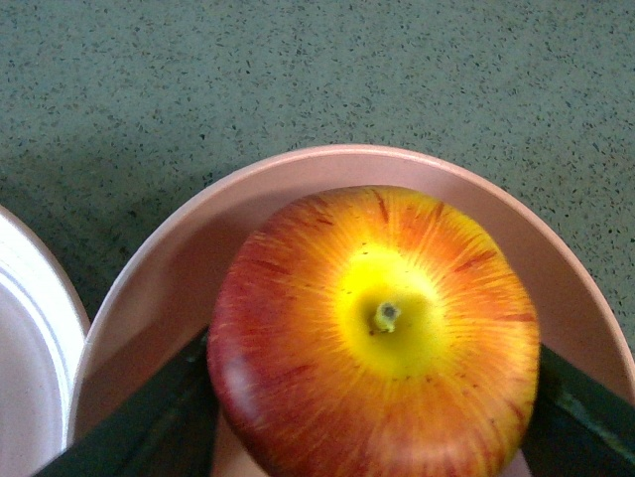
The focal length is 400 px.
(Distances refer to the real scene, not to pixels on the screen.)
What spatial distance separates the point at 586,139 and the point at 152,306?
0.21 meters

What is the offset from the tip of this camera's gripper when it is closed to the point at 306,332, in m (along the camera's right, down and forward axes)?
(-0.011, -0.006, -0.032)

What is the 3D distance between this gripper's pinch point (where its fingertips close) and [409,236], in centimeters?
3.4

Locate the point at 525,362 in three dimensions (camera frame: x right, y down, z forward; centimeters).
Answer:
(3.8, 2.1, 7.1)

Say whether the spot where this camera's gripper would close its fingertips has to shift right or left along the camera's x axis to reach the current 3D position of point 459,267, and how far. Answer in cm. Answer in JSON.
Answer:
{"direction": "right", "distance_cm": 1.8}

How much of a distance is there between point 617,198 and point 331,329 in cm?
18.4

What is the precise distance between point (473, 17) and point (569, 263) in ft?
0.57

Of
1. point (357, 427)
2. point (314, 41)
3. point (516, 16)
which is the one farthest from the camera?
point (516, 16)

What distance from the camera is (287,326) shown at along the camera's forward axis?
70 millimetres

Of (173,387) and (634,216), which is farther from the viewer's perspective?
(634,216)

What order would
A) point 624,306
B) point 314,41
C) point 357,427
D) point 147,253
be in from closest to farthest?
point 357,427
point 147,253
point 624,306
point 314,41

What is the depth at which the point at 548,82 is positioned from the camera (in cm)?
20.7

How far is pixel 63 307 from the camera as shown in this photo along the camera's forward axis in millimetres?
114

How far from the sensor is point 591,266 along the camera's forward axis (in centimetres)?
17.1

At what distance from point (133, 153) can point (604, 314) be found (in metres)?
0.17

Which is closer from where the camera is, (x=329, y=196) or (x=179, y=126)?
(x=329, y=196)

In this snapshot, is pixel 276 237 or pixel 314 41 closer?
pixel 276 237

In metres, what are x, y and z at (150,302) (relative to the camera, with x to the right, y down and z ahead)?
(-0.042, 0.015, 0.099)

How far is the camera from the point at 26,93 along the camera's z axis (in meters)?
0.17

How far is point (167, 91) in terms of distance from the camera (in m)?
0.18

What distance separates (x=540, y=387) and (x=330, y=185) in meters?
0.07

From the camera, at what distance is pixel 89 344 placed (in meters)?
0.09

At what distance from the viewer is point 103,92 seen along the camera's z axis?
176mm

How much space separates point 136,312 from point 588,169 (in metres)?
0.20

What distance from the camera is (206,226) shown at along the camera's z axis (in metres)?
0.11

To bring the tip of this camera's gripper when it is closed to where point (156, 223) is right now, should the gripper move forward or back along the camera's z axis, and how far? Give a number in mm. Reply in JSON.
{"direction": "forward", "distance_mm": 53}

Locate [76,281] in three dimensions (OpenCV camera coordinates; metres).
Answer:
(-0.087, 0.013, 0.142)
